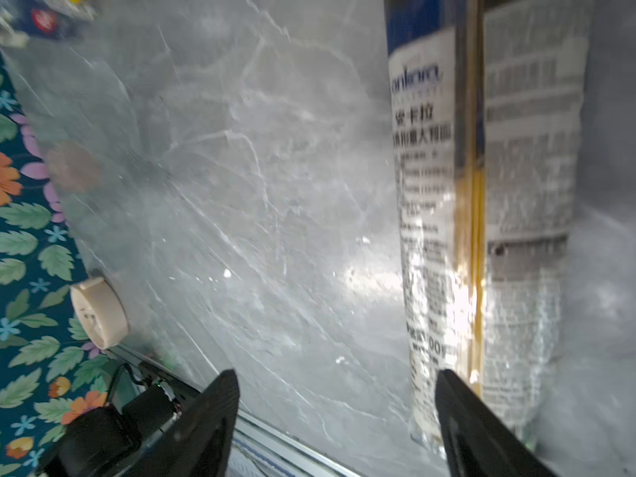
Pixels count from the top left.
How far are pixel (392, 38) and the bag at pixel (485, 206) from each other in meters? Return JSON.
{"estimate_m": 0.086}
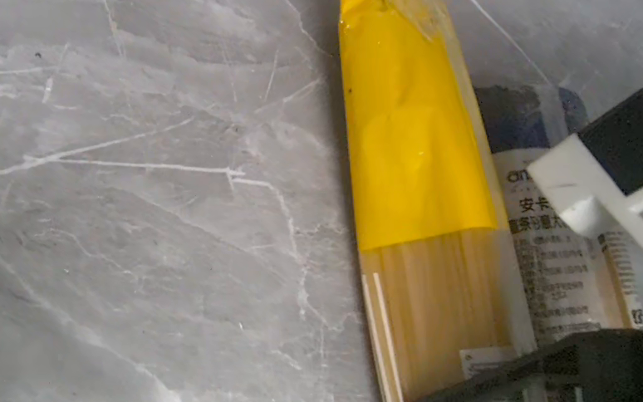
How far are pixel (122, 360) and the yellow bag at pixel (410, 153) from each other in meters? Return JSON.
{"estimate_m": 0.160}
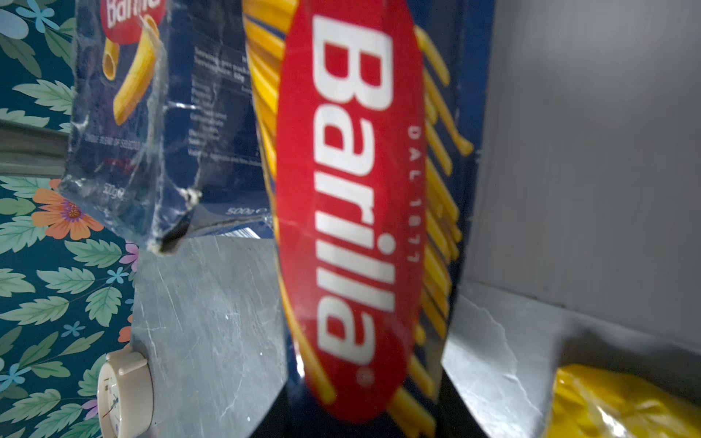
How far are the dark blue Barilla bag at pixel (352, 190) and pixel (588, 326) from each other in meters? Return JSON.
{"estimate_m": 0.152}
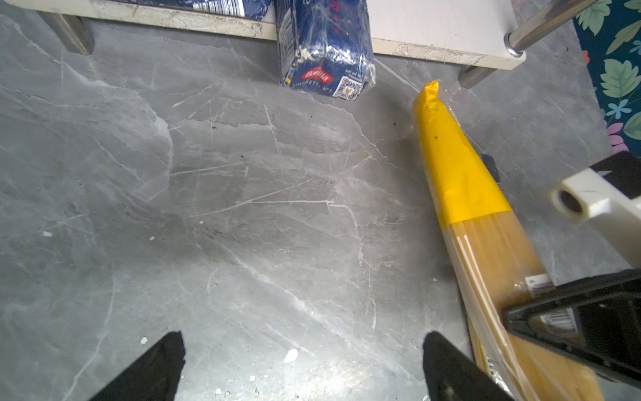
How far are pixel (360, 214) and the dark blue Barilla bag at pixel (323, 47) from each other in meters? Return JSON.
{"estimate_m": 0.157}
